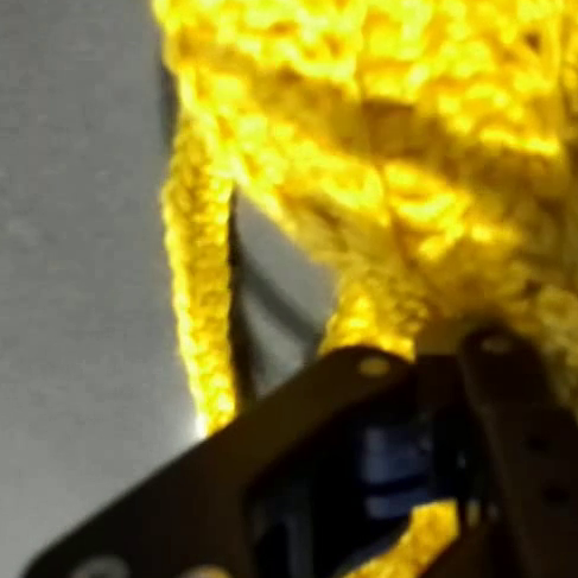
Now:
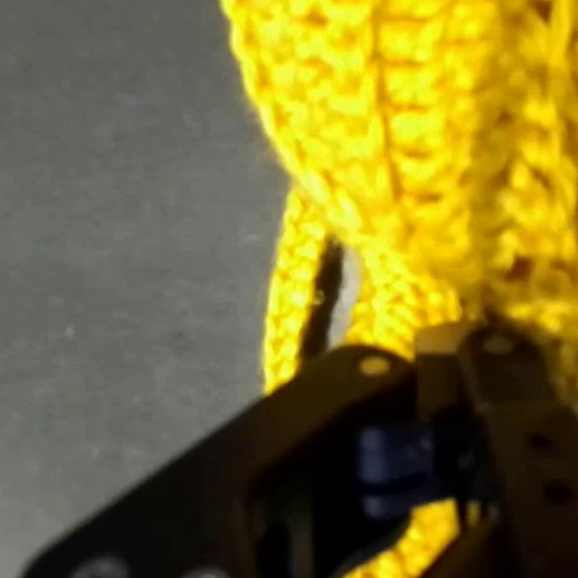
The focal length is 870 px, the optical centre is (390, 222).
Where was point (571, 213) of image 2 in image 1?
moved
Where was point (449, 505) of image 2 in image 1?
moved
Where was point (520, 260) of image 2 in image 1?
moved
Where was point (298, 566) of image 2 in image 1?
on the gripper
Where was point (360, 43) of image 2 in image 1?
moved
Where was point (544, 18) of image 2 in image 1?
moved
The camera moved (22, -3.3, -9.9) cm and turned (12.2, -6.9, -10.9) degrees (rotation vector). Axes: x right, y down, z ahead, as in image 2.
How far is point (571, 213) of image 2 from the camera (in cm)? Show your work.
Same point in image 1: it moved, so can't triangulate
Depth by eye ≈ 12.6 cm
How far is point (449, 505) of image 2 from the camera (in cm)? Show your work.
Same point in image 1: it moved, so can't triangulate
Depth by eye ≈ 13.2 cm
